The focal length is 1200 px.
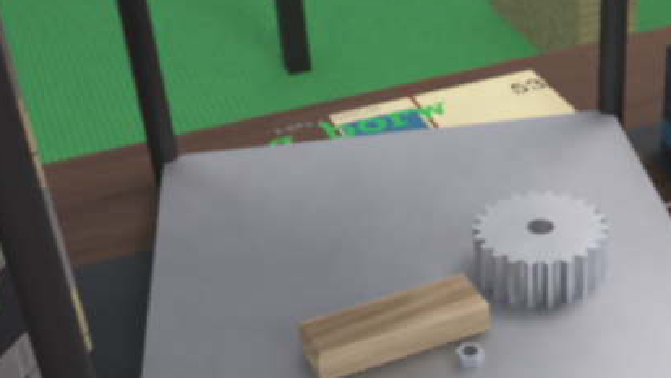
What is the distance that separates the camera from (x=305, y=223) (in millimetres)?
573

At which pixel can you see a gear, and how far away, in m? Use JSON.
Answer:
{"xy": [540, 249], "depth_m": 0.497}

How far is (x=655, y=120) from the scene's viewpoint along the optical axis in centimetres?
65.7

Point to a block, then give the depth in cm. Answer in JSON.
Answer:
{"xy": [393, 326], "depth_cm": 47.4}

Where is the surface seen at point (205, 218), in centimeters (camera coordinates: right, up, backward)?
(-6.2, -1.4, -58.6)

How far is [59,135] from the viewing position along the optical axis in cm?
260.1

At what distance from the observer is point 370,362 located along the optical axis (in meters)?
0.474

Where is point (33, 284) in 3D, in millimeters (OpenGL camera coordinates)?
(-82, -26, -339)

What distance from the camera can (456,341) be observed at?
485 millimetres

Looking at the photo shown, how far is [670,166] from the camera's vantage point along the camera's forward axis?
0.614 metres

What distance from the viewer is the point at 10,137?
1.044ft

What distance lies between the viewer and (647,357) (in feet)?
1.519
